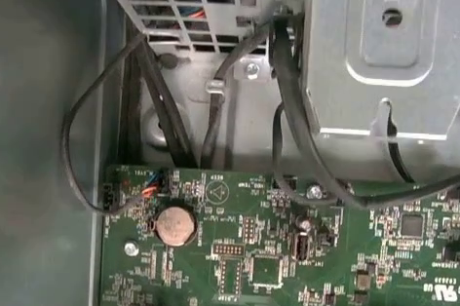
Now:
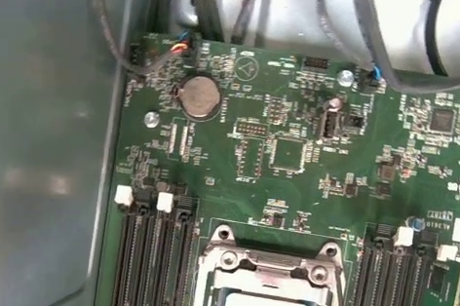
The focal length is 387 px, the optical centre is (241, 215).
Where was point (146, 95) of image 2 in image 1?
[124, 226]
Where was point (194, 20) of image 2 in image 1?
[163, 142]
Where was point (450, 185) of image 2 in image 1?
[426, 286]
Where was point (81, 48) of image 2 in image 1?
[54, 219]
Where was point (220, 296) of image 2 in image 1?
out of view
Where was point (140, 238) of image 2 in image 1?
out of view
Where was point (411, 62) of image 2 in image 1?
[378, 166]
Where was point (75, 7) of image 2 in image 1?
[43, 190]
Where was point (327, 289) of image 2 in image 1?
out of view
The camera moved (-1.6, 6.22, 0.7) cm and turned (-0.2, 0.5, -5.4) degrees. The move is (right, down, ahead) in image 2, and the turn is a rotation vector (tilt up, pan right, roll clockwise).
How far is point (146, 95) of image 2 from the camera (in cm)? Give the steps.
Match in image 1: (124, 226)
Lens distortion: small
With the camera's turn undone = (124, 226) rotated by (0.2, -0.5, 5.4) degrees = (120, 213)
Disparity in y = 213 - 95 = 118 px
Pixels from centre = 213 - 215 = -2 px
Depth = (focal length · move down - pixels from centre · move ahead) / disparity = (387 · 6.22 - (-2) · 0.7) / 118 = (2407.14 - (-1.4)) / 118 = 2408.54 / 118 = 20.4 cm
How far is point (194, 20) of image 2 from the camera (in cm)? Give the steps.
Match in image 1: (163, 142)
Lens distortion: small
With the camera's turn undone = (163, 142) rotated by (0.2, -0.5, 5.4) degrees = (167, 133)
Disparity in y = 133 - 20 = 113 px
Pixels from centre = 133 - 215 = -82 px
Depth = (focal length · move down - pixels from centre · move ahead) / disparity = (387 · 6.22 - (-82) · 0.7) / 113 = (2407.14 - (-57.4)) / 113 = 2464.54 / 113 = 21.8 cm
